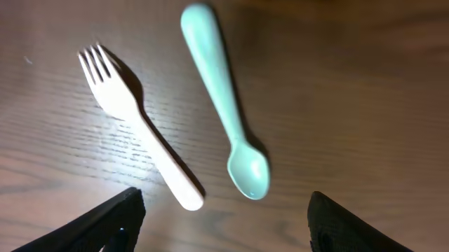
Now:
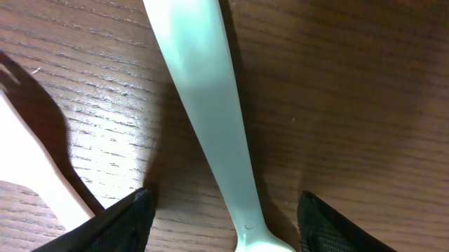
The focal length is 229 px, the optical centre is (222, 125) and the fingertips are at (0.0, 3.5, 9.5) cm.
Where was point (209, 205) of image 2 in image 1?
[215, 131]
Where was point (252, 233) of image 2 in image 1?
[238, 144]
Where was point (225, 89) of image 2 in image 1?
[221, 68]
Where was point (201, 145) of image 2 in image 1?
[210, 97]
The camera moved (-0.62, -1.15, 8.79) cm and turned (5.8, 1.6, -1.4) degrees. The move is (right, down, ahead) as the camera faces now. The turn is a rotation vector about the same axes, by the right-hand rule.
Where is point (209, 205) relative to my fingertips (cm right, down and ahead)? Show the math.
Match in image 1: (215, 131)
Lens distortion: small
Without the rotation = (215, 131) rotated by (-5.8, -1.6, 1.4) degrees = (208, 154)
Disparity in y = 154 - 205 = -51 px
Pixels from centre = 154 - 125 = 29 px
Depth = (focal length * move down - pixels from centre * move ahead) / disparity = (229 * (-1.15) - 29 * 8.79) / (-51) = (-263.35 - 254.91) / (-51) = -518.26 / (-51) = 10.2 cm
Right of the camera = (x - centre x) * depth / focal length = (209 - 222) * 10.2 / 229 = -0.6 cm
Down from the camera = (y - centre y) * depth / focal length = (205 - 125) * 10.2 / 229 = 3.6 cm
Offset = (right, down, depth) - fingertips = (-0.6, 3.6, 10.2) - (0.0, 3.5, 9.5) = (-0.6, 0.1, 0.7) cm
Would closing now pinch that exact spot? maybe
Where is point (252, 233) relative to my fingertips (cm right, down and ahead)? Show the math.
Match in image 1: (238, 144)
Lens distortion: small
Without the rotation = (238, 144) rotated by (-5.8, -1.6, 1.4) degrees = (231, 168)
Disparity in y = 168 - 233 = -65 px
Pixels from centre = 168 - 125 = 43 px
Depth = (focal length * move down - pixels from centre * move ahead) / disparity = (229 * (-1.15) - 43 * 8.79) / (-65) = (-263.35 - 377.97) / (-65) = -641.32 / (-65) = 9.9 cm
Right of the camera = (x - centre x) * depth / focal length = (252 - 222) * 9.9 / 229 = 1.3 cm
Down from the camera = (y - centre y) * depth / focal length = (233 - 125) * 9.9 / 229 = 4.7 cm
Offset = (right, down, depth) - fingertips = (1.3, 4.7, 9.9) - (0.0, 3.5, 9.5) = (1.3, 1.2, 0.4) cm
Would closing now pinch that exact spot? maybe
